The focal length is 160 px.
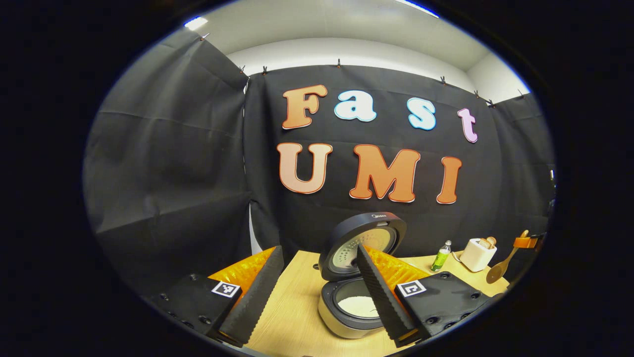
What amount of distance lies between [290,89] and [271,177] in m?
0.677

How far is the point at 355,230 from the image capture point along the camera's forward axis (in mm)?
294

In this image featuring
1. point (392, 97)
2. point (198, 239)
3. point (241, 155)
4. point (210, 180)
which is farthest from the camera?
point (241, 155)

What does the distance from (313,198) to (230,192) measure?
1.593ft

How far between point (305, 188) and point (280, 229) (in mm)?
418

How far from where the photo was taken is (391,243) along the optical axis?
0.379 metres

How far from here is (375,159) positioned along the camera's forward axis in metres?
0.782

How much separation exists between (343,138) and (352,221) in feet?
2.043

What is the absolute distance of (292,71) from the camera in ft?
2.797

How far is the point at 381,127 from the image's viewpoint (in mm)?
771

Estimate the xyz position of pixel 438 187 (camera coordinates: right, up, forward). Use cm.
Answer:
(67.8, -3.7, 71.2)

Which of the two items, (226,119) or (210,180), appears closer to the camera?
(210,180)

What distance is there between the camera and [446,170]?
693 millimetres

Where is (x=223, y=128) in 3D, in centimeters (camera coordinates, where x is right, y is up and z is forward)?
(-54.4, 34.3, 74.6)

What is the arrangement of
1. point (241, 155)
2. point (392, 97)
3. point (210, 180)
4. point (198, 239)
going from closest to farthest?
1. point (198, 239)
2. point (210, 180)
3. point (392, 97)
4. point (241, 155)

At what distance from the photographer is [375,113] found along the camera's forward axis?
774 mm

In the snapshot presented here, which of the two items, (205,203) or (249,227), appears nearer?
(205,203)

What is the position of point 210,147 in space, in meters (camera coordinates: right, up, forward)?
(-0.553, 0.197, 0.657)

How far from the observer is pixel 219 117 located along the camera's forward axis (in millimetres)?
694

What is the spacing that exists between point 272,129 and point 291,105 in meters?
0.212

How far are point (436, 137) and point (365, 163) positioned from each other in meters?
0.482

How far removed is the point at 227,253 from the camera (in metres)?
0.732

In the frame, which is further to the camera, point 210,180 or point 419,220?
point 419,220
